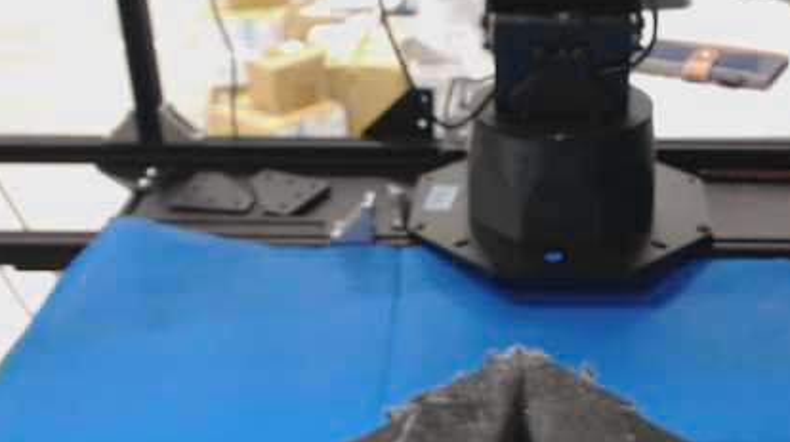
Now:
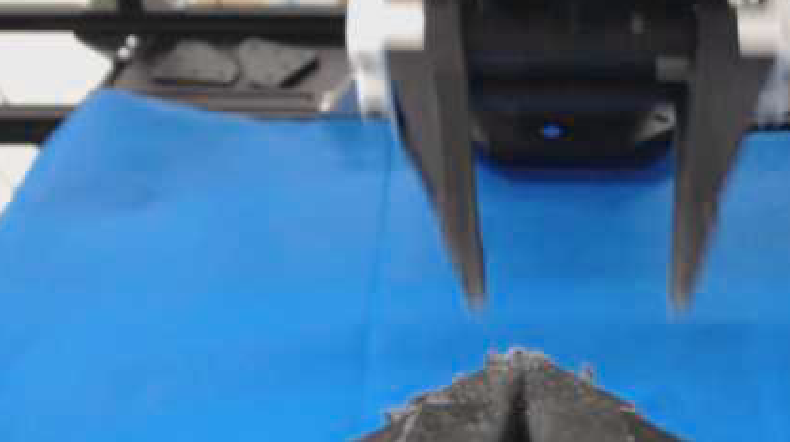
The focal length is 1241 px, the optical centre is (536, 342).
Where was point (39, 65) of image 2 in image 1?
[59, 194]
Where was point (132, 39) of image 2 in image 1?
[151, 169]
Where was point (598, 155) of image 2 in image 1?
[598, 280]
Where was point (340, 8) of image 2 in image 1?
[350, 140]
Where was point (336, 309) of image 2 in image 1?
[344, 429]
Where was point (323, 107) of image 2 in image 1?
[334, 234]
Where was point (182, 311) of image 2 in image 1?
[193, 430]
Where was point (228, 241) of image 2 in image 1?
[239, 362]
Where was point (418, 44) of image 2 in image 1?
moved
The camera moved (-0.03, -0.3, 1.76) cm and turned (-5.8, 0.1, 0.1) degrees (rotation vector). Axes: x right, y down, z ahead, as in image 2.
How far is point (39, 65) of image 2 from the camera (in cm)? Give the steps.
Match in image 1: (59, 194)
Lens distortion: small
Without the rotation = (59, 194) rotated by (5.8, -0.1, -0.1) degrees = (48, 65)
Shift in x = 48 − 39 = 9 px, too small to triangulate
Depth by eye ≈ 93.5 cm
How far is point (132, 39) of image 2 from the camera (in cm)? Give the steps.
Match in image 1: (151, 169)
Lens distortion: small
Without the rotation = (151, 169) rotated by (5.8, -0.1, -0.1) degrees = (141, 39)
Shift in x = 141 − 132 = 9 px, too small to triangulate
Depth by eye ≈ 92.6 cm
